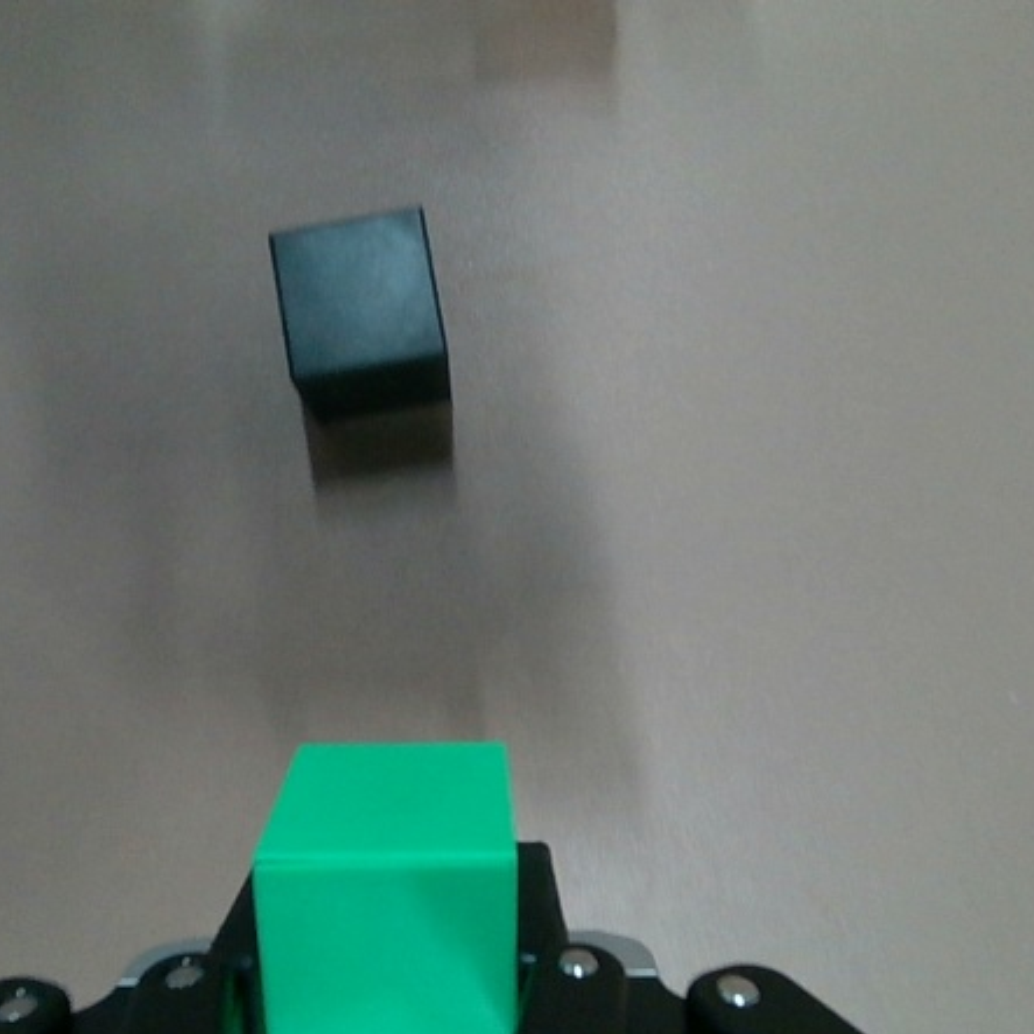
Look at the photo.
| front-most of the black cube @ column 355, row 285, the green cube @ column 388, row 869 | The green cube. |
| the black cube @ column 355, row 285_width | 3.3 cm. |
